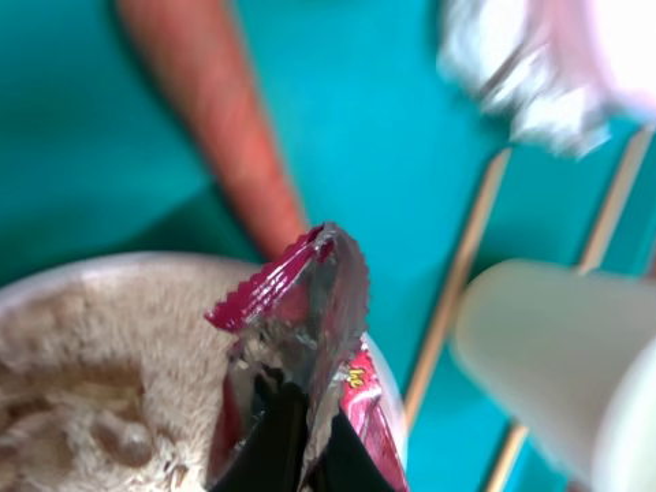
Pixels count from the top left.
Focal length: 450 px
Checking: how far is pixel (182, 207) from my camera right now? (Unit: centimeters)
Approx. 15.1 centimetres.
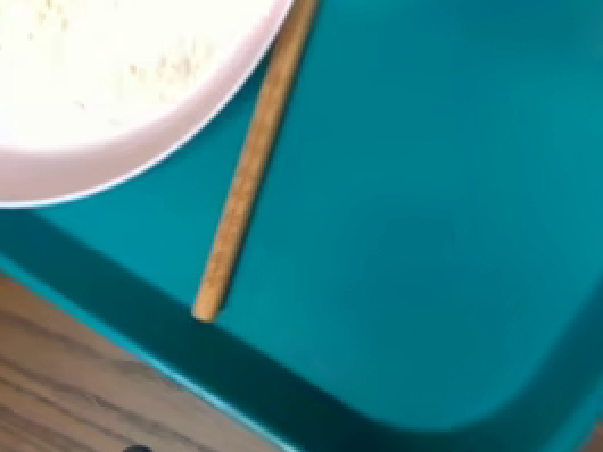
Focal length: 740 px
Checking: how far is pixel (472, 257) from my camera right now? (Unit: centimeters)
Approx. 19.3 centimetres.
